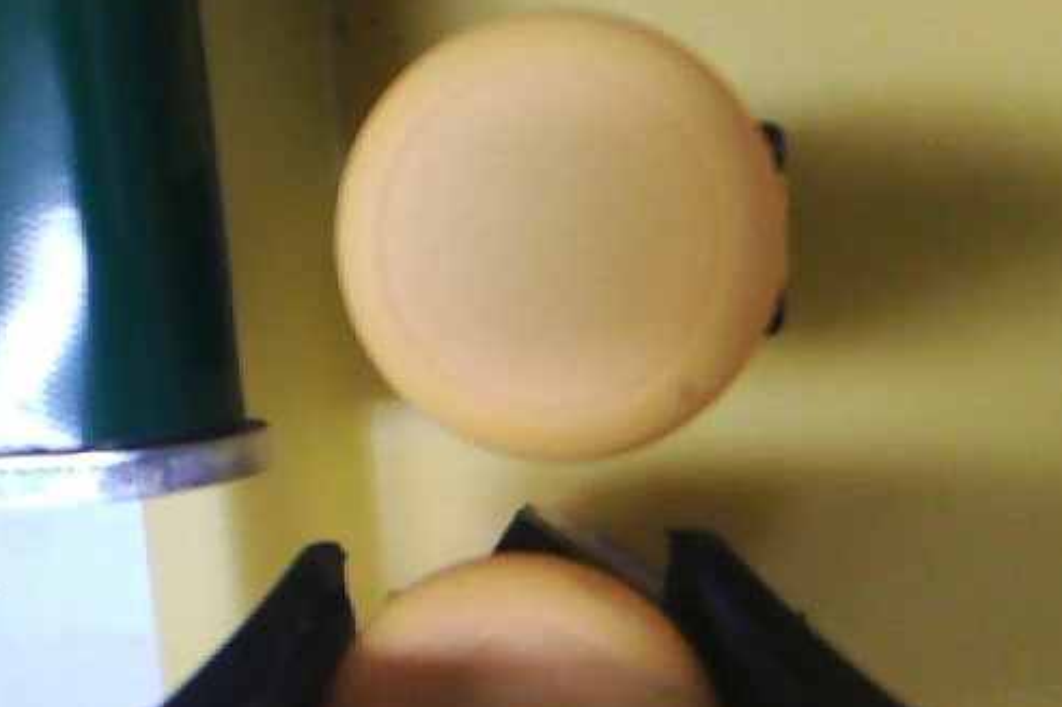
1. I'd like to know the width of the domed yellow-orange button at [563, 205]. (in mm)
38
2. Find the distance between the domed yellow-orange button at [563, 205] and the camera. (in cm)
8.7
